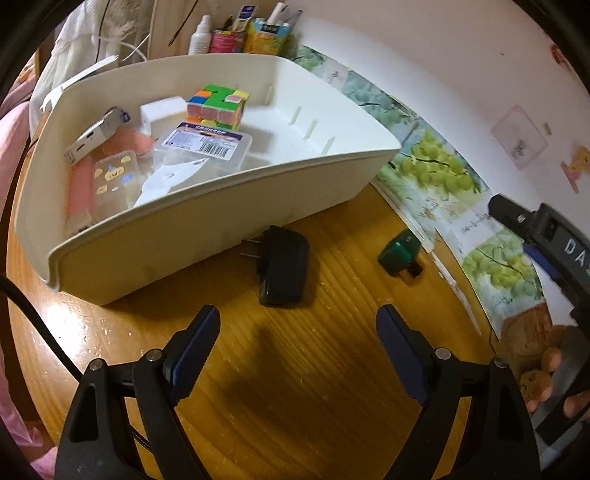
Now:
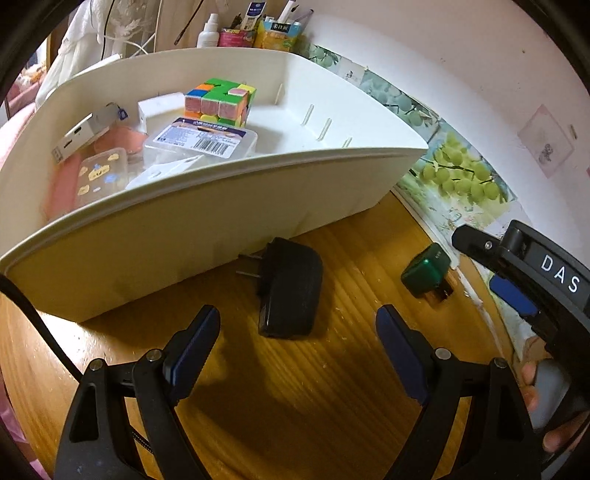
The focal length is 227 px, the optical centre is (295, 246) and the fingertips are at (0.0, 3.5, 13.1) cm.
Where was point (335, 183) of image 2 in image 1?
[318, 181]
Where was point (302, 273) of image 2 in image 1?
[293, 253]
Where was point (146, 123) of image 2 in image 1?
[151, 126]
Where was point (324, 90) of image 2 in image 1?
[311, 94]
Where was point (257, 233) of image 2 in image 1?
[256, 222]
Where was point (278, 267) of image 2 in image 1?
[273, 251]
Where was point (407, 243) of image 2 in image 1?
[383, 228]
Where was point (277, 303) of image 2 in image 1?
[273, 281]
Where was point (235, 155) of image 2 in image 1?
[235, 158]
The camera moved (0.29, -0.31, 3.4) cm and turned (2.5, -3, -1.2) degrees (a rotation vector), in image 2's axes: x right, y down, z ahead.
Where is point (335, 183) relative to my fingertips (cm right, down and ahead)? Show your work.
Same point in image 1: (318, 181)
Lens distortion: too large to triangulate
Estimated depth ≈ 12.4 cm
Right of the camera ≈ 2.2 cm
Down from the camera ≈ -3.6 cm
Offset = (right, down, depth) - fingertips = (2.2, -3.6, 12.4) - (0.0, 3.5, 13.1) = (2.2, -7.1, -0.7) cm
Between the fingers? no
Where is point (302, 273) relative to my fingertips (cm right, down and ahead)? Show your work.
Same point in image 1: (293, 253)
Lens distortion: small
Corrected for the turn = (293, 253) rotated by (-2.5, 3, 1.2) degrees = (305, 263)
Disparity in y = 263 - 273 = -10 px
Pixels from centre = 263 - 246 = 17 px
Depth = (focal length * move down - pixels from centre * move ahead) / disparity = (227 * (-0.31) - 17 * 3.4) / (-10) = (-70.37 - 57.8) / (-10) = -128.17 / (-10) = 12.8 cm
Right of the camera = (x - centre x) * depth / focal length = (302 - 295) * 12.8 / 227 = 0.4 cm
Down from the camera = (y - centre y) * depth / focal length = (273 - 246) * 12.8 / 227 = 1.5 cm
Offset = (right, down, depth) - fingertips = (0.4, 1.5, 12.8) - (0.0, 3.5, 13.1) = (0.4, -2.0, -0.3) cm
Between the fingers? no
